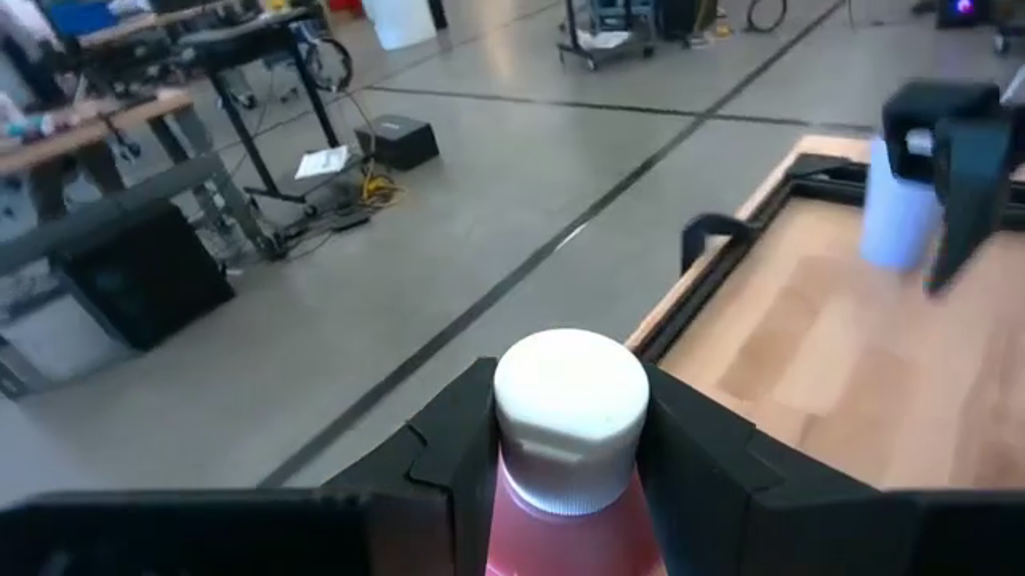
the pink bottle @ (570, 522) distance from the white cap @ (570, 378) ... 0.03 meters.
